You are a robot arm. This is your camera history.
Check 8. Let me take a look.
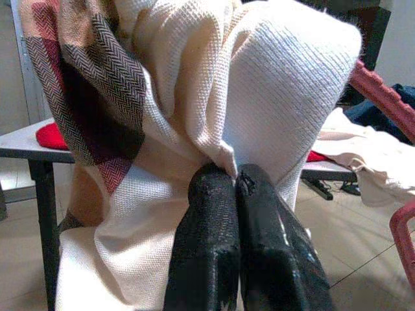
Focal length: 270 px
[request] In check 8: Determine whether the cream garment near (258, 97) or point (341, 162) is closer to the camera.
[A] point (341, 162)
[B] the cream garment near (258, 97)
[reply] [B]
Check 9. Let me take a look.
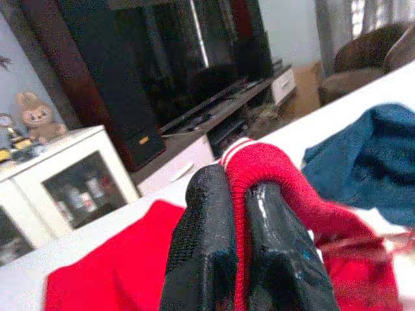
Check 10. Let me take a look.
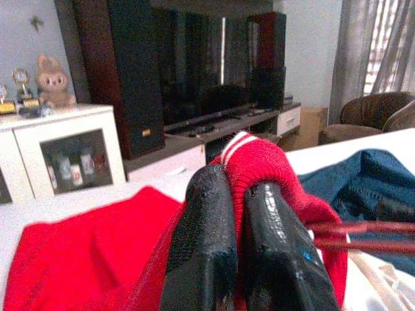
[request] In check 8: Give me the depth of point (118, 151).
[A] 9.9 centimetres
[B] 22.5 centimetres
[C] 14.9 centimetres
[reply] [A]
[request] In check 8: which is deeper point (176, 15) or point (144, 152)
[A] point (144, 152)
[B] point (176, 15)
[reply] [A]
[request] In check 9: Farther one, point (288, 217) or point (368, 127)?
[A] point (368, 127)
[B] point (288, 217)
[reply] [A]
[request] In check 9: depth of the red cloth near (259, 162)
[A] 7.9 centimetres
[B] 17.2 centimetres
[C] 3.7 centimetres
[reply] [A]
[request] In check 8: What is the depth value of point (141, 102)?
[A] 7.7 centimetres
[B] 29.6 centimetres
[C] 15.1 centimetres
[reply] [A]
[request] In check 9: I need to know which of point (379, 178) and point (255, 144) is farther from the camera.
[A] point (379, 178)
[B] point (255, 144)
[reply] [A]
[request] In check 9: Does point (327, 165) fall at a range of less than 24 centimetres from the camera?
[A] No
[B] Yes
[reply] [A]
